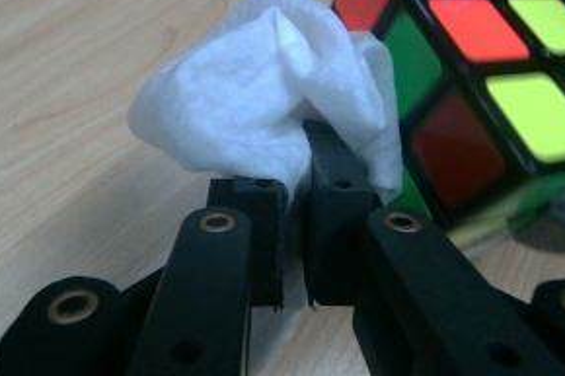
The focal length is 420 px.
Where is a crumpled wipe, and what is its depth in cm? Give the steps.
Location: (267, 98)
Endpoints: (247, 176), (343, 27)
Span in pixels = sqrt((343 - 247)**2 + (176 - 27)**2) = 177 px
True span ~ 4.1 cm
Distance from the camera = focal length * true span / span in pixels = 420 * 4.1 / 177 = 9.7 cm
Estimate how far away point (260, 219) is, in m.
0.081
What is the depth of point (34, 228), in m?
0.162
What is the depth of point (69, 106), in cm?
19.8
